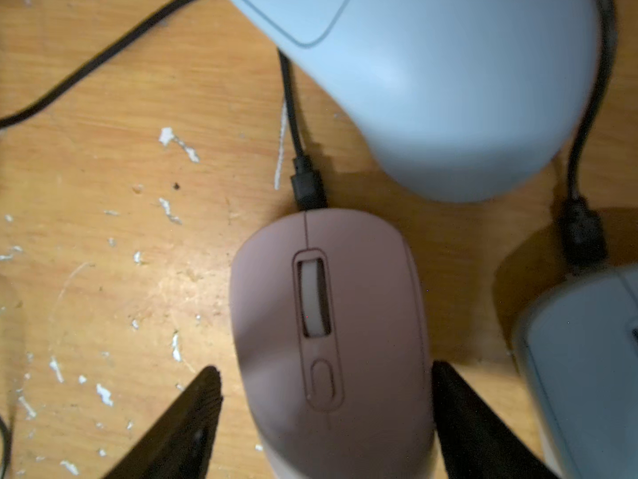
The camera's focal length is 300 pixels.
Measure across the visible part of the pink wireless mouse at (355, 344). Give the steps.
Real size ~ 5.0 cm
Edges: (238, 359), (427, 336)
Apparent size = sqrt((427 - 238)**2 + (359 - 336)**2) = 190 px
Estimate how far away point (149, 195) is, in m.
0.11
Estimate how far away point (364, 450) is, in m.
0.07
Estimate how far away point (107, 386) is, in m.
0.13
